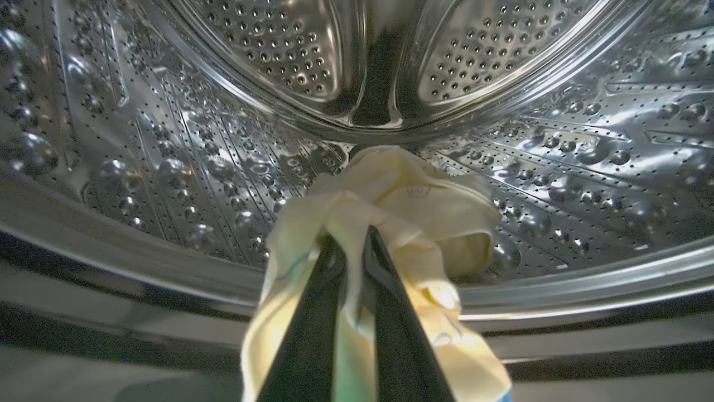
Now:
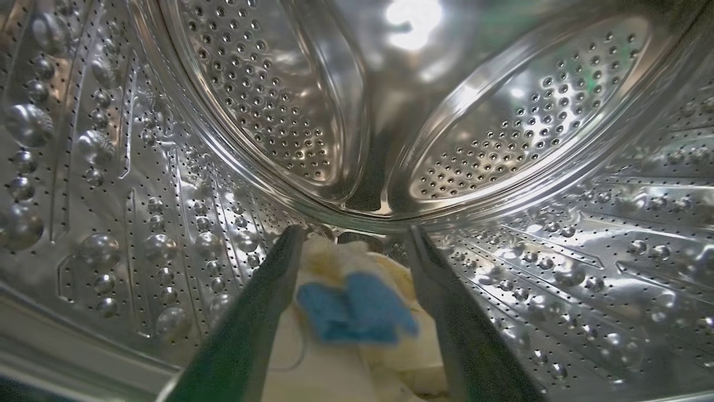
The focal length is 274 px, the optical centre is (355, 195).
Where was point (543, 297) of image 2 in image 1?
[564, 180]
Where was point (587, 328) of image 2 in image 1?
[610, 202]
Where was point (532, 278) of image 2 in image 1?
[553, 163]
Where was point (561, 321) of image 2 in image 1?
[584, 199]
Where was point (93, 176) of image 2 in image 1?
[92, 104]
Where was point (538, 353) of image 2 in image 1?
[558, 232]
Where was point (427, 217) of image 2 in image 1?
[440, 121]
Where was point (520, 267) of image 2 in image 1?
[540, 155]
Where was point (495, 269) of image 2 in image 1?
[514, 161]
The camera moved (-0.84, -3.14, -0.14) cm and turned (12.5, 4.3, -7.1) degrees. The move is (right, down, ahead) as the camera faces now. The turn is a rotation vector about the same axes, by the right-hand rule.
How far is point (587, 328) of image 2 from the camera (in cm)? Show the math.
Match in image 1: (610, 202)
Lens distortion: too large to triangulate
Depth ≈ 19.9 cm
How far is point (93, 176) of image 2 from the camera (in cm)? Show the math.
Match in image 1: (92, 104)
Lens distortion: too large to triangulate
Depth ≈ 16.6 cm
